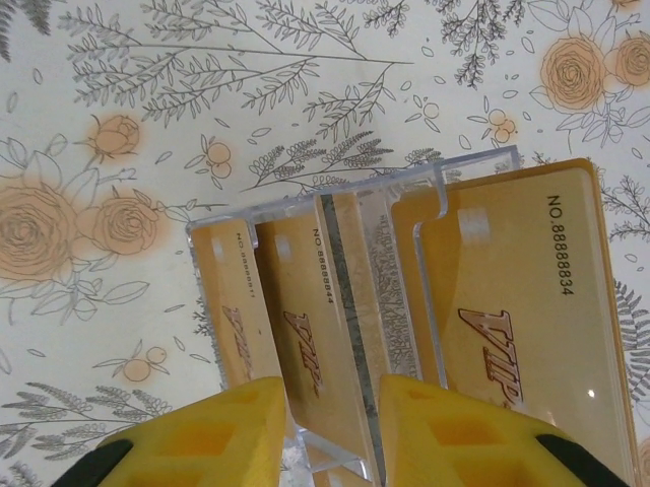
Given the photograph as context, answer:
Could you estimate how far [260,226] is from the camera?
152 millimetres

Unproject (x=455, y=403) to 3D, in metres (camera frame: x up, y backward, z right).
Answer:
(-0.030, -0.073, 0.024)

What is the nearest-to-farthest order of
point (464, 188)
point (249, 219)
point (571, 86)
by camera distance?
1. point (464, 188)
2. point (249, 219)
3. point (571, 86)

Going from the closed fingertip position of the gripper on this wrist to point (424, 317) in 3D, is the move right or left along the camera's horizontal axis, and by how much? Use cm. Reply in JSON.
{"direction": "right", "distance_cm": 2.9}

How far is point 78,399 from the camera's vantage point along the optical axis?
17.9 centimetres

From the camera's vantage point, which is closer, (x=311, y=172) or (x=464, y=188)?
(x=464, y=188)

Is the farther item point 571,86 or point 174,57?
point 571,86

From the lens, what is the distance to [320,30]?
0.188m

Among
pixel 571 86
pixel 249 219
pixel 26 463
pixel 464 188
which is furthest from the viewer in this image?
pixel 571 86

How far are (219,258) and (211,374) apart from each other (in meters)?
0.064

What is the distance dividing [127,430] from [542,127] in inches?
9.01

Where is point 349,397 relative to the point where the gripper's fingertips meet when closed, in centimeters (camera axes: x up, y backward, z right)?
(-1.5, -3.7, 0.6)

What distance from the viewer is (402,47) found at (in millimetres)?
196

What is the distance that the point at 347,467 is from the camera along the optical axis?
0.139 metres

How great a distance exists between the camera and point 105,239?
0.580 ft

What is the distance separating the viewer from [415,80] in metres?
0.198

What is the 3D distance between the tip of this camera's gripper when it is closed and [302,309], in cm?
5.2

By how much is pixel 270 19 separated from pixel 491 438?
0.620 feet

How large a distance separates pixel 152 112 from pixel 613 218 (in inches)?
9.82

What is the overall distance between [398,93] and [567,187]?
4.88 inches

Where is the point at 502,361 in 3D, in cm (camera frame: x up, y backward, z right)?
(-3.3, -11.0, 4.9)

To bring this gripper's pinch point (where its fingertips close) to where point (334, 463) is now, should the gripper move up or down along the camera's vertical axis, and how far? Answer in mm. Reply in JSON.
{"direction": "down", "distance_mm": 43}

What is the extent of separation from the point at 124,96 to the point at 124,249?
0.068 metres

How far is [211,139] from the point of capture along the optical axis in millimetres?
182

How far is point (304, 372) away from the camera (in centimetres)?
14.9

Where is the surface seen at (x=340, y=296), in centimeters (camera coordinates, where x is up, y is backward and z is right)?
(-1.7, -12.5, 0.4)

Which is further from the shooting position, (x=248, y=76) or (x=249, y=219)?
(x=248, y=76)
